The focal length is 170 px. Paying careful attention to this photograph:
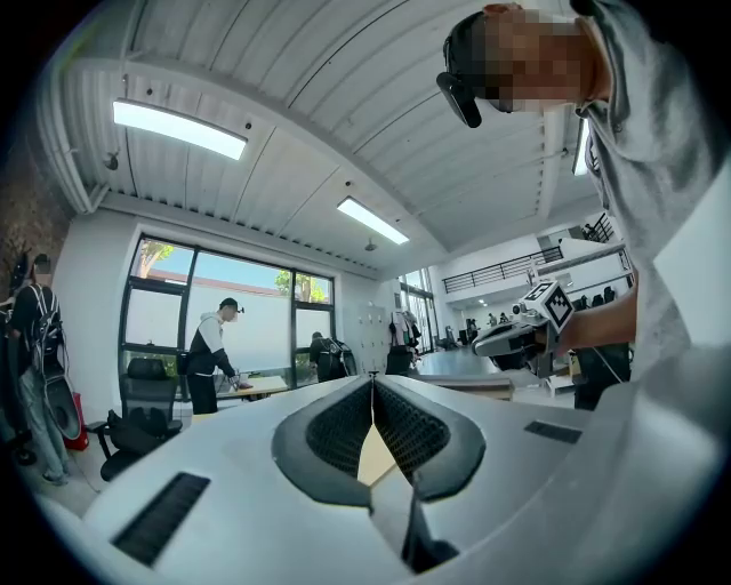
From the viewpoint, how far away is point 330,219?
240.8cm

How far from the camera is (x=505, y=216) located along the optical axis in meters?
2.37

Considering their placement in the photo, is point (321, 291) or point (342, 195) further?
point (321, 291)

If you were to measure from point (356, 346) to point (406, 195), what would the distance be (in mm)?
2643

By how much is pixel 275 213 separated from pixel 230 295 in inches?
57.79

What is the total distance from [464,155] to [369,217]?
127.1 centimetres

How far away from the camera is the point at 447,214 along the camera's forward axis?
2400 millimetres

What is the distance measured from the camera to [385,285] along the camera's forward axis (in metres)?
4.89

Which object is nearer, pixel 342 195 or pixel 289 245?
pixel 342 195

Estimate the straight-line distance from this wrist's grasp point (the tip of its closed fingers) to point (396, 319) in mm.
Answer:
4406

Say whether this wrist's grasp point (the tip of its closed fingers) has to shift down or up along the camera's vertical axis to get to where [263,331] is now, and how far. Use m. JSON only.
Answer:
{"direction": "down", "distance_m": 0.610}

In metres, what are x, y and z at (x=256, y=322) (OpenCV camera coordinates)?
(-1.858, 0.504, 2.513)

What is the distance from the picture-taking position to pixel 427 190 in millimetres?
1943

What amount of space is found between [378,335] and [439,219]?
2480mm

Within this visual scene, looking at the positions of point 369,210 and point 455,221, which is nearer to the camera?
point 369,210

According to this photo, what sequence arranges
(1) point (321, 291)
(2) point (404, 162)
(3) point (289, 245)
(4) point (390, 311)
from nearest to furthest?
(2) point (404, 162) < (3) point (289, 245) < (1) point (321, 291) < (4) point (390, 311)

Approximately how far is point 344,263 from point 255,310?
2.02 meters

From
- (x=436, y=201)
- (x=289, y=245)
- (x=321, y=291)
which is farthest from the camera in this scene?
(x=321, y=291)

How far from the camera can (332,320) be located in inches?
143.59

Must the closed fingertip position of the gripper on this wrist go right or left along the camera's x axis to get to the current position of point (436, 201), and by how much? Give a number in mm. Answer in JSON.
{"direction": "right", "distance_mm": 927}

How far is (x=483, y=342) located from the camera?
0.25 meters

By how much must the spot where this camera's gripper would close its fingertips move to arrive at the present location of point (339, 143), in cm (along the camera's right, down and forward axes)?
(-28.0, -141.8, 116.4)

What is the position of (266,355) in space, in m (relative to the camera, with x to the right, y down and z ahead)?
(-1.692, 1.052, 2.496)

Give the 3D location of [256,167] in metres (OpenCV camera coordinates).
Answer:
(-1.176, -1.302, 1.367)

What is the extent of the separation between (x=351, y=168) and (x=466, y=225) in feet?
7.44

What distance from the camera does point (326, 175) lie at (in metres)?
1.64

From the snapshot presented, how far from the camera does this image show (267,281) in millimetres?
2809
